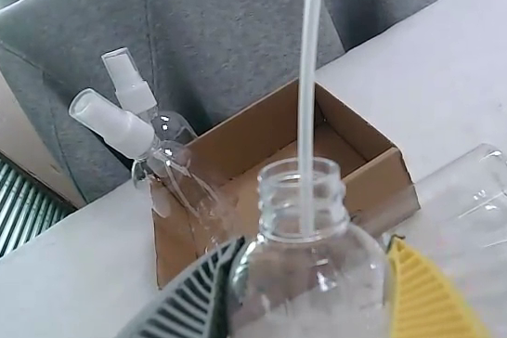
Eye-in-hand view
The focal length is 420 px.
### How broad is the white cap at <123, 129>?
0.7 in

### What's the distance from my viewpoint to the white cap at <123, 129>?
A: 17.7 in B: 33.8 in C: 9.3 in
C

